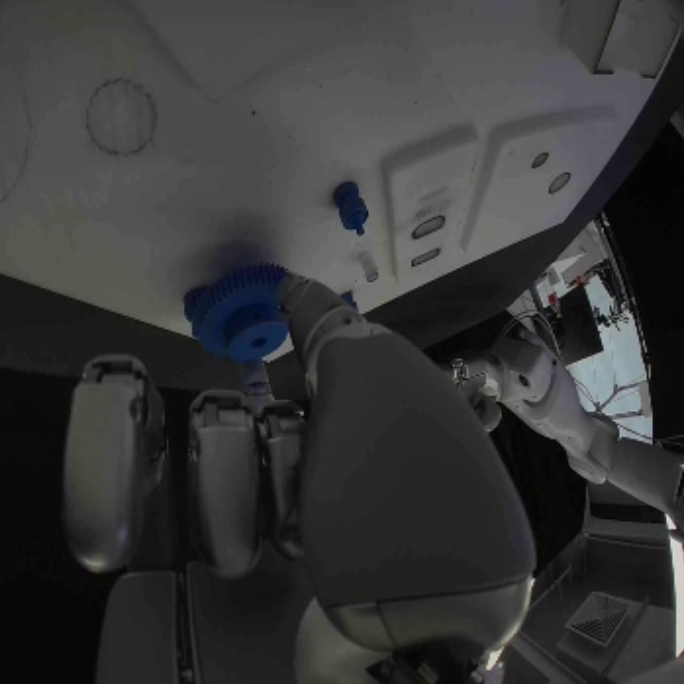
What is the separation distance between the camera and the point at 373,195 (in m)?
0.138

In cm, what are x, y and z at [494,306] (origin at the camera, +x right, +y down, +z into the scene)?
(34.4, -6.8, 53.8)

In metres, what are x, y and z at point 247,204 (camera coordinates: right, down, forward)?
(-0.043, -0.052, 0.112)

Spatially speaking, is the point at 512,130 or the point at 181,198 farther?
the point at 512,130

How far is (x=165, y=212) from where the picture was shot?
9.3 cm

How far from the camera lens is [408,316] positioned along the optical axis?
37.5 centimetres

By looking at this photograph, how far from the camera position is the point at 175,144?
72mm

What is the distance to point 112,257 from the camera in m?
0.093

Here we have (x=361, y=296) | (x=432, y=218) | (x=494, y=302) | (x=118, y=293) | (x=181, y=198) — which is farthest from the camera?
(x=494, y=302)

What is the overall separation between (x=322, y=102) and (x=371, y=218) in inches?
3.00

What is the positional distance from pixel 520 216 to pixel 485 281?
0.528 feet

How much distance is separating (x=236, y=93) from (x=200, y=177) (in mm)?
32

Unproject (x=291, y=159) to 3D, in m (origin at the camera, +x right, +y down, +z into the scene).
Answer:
(-0.021, -0.063, 0.102)

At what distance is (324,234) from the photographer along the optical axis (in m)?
0.153

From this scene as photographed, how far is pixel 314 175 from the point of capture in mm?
114

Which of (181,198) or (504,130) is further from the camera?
(504,130)

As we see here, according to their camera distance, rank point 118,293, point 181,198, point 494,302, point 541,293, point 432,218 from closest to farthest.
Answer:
point 181,198
point 118,293
point 432,218
point 494,302
point 541,293

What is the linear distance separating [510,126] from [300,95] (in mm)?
117

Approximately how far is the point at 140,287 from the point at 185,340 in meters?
0.078

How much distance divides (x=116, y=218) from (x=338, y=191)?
4.06 inches

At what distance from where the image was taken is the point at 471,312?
1.659ft

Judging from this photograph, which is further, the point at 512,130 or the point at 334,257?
the point at 334,257

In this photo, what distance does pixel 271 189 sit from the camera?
11.0cm
